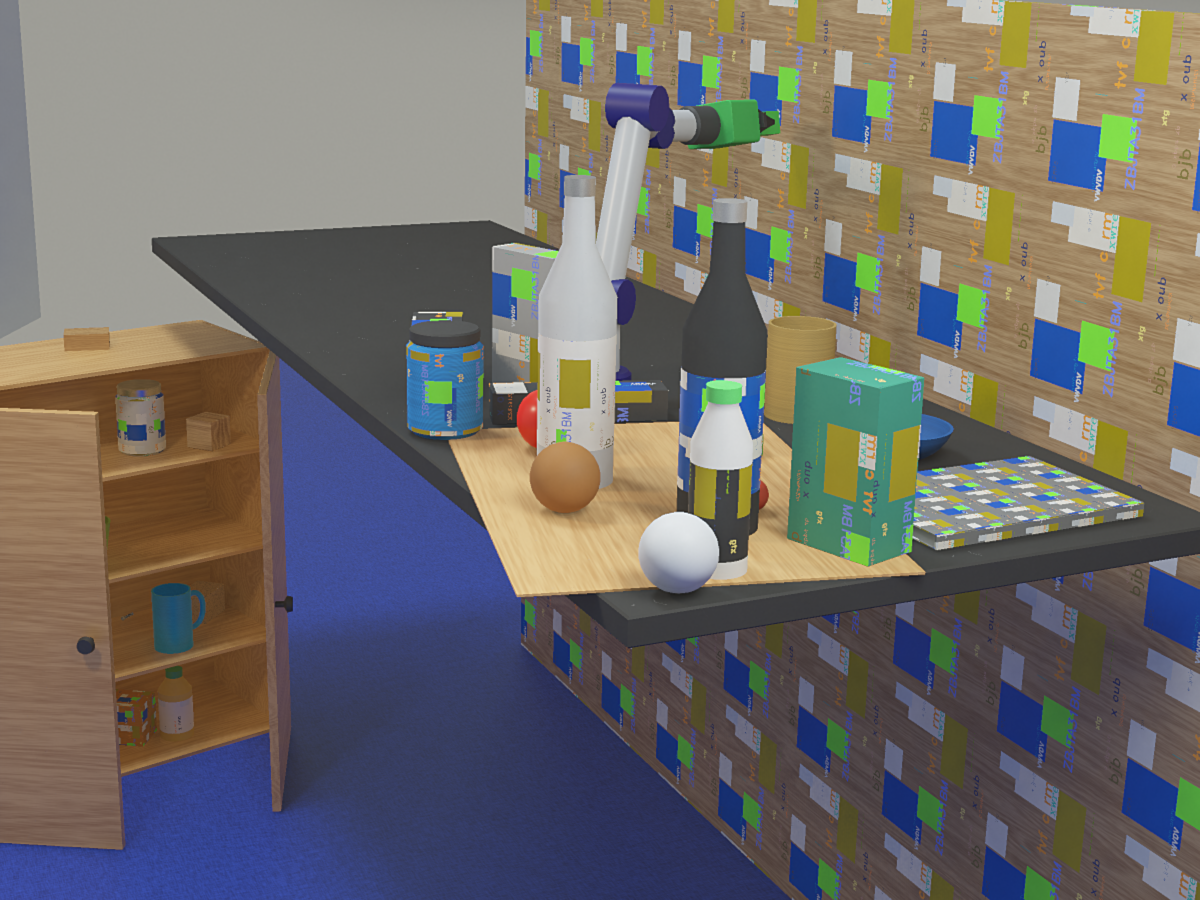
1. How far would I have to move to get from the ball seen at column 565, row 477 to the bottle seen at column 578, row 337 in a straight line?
0.5 ft
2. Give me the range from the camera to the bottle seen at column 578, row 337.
5.5 ft
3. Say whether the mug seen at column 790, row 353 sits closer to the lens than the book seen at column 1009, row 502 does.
No
